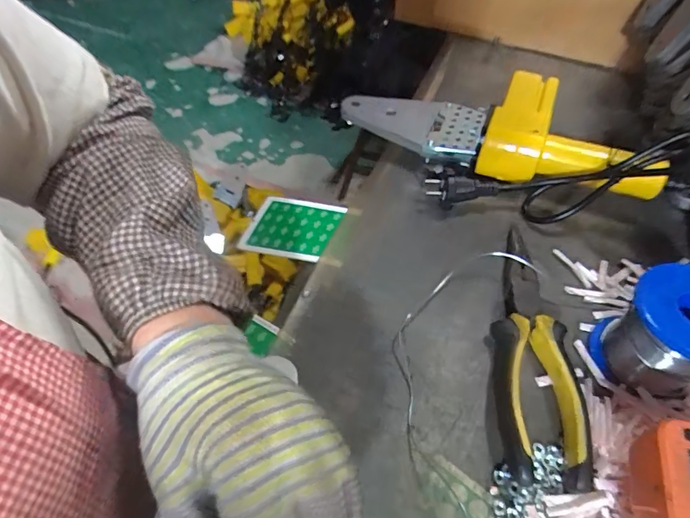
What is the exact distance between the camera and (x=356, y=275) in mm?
322

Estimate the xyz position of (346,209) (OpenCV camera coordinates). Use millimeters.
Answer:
(2, -41, 369)

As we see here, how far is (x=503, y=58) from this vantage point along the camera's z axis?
1.716 feet

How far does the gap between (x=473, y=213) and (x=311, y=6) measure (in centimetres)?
203.4

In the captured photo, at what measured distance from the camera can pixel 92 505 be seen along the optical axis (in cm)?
21.1

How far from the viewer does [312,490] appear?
17.0 cm

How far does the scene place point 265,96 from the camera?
6.492 feet

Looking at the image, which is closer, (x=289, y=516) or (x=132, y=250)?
(x=289, y=516)

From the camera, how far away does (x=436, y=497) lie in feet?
0.786

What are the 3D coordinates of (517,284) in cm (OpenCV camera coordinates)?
(12.2, 1.8, 31.2)

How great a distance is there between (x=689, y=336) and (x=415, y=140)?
9.34 inches

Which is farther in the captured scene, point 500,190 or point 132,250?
point 500,190

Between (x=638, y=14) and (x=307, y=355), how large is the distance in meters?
0.454

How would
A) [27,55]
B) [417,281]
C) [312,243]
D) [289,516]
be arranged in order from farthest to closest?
[312,243] > [417,281] > [27,55] > [289,516]

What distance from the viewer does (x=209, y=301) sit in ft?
0.793

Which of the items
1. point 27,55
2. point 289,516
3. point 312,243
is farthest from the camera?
point 312,243

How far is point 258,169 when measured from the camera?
1.665 metres

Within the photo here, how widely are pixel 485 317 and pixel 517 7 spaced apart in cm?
37.6

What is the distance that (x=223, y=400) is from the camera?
18.1 centimetres

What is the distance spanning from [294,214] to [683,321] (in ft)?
0.911

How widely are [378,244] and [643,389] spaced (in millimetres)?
192

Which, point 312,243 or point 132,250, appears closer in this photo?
point 132,250

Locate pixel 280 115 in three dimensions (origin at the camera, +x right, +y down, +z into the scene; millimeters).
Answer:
(-274, -605, 1870)
